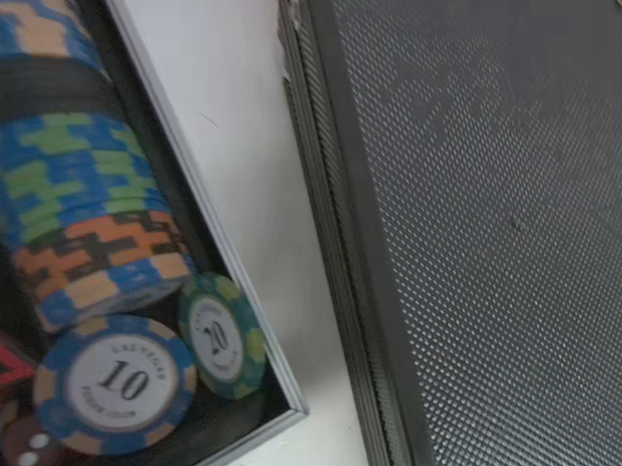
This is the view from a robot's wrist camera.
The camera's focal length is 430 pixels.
(1) Estimate the distance between the camera and the shut case at (590, 226). In cm, please. Format: JSON
Solution: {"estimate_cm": 14.9}
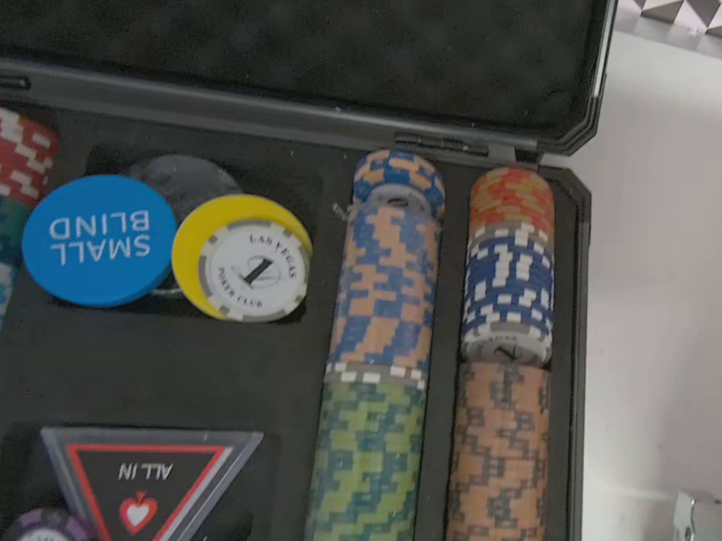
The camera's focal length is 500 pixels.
(2) Estimate the distance between the camera and point (398, 83). In cm, please. Format: JSON
Solution: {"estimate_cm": 23.4}
